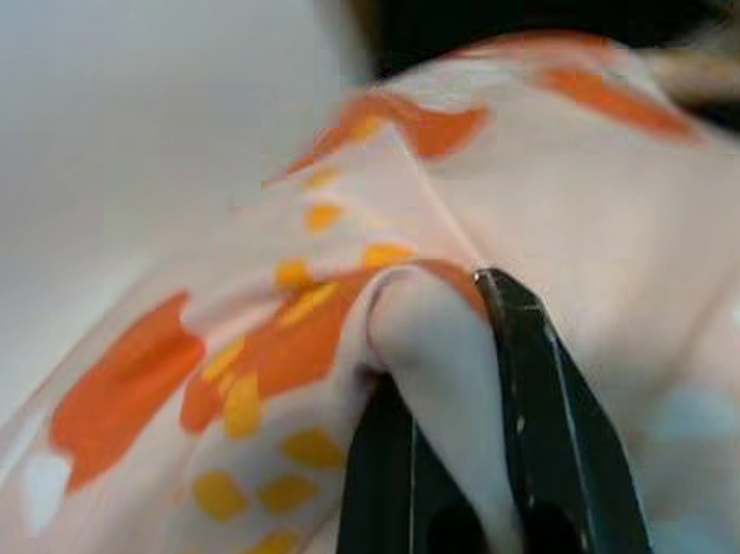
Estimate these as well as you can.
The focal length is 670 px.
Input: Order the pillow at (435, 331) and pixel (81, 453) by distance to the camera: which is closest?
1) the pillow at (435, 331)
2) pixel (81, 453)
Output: 1) the pillow at (435, 331)
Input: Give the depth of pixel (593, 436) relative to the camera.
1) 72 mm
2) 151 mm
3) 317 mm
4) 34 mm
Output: 1) 72 mm
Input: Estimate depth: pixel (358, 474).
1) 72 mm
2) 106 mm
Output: 1) 72 mm
